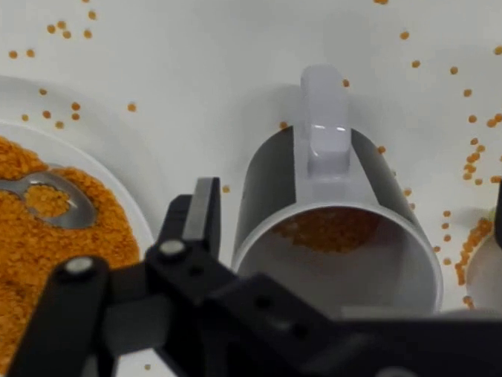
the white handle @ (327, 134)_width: 0.017 metres
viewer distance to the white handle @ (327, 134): 0.201 metres
